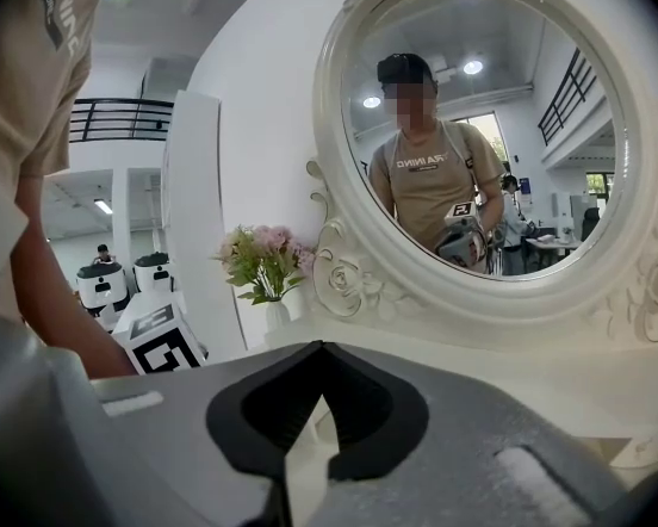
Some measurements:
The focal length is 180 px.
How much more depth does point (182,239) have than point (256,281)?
Around 257 mm
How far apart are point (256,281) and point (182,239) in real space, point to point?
Around 559 mm
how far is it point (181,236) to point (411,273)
Around 876 mm
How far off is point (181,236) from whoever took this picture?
Around 653 mm
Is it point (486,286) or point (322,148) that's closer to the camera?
Point (486,286)
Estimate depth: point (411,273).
Around 229 mm
